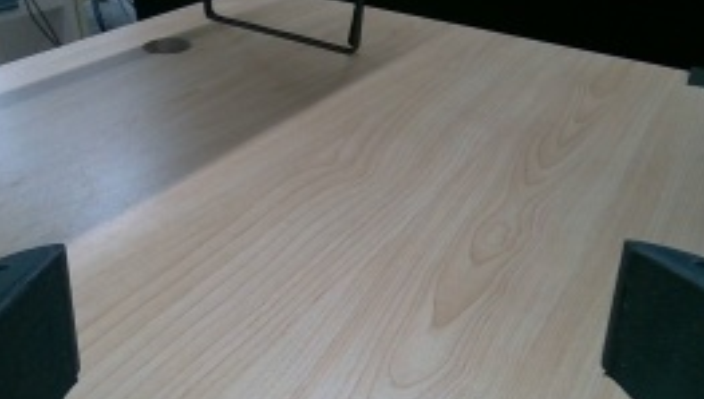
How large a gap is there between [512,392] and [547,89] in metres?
0.450

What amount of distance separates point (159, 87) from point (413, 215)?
0.332 meters

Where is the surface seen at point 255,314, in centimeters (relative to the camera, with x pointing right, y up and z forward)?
(-5.7, -6.8, 33.8)

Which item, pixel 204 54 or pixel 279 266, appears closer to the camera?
pixel 279 266

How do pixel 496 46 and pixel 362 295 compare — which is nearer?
pixel 362 295

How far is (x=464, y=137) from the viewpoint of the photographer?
22.21 inches

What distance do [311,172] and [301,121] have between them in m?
0.098

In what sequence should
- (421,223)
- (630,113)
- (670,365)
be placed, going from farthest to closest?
(630,113) → (421,223) → (670,365)

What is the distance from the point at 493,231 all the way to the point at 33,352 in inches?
15.35

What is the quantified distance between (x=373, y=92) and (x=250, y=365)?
1.313ft

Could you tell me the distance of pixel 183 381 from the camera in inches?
11.45

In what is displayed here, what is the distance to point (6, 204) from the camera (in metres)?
0.408

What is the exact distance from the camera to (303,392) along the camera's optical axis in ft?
0.967

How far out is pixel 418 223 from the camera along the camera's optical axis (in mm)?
436

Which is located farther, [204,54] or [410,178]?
[204,54]

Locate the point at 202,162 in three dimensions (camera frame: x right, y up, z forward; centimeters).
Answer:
(-12.7, 3.2, 48.6)

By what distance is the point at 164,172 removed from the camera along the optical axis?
1.523 feet

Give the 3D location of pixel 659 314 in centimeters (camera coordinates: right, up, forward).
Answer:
(4.6, -1.7, 9.3)

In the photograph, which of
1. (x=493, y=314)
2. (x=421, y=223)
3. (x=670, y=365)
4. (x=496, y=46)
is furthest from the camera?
(x=496, y=46)

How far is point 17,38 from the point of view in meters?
1.801

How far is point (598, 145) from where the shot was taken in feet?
1.870

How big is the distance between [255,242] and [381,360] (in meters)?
0.127

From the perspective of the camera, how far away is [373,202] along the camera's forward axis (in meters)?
0.454
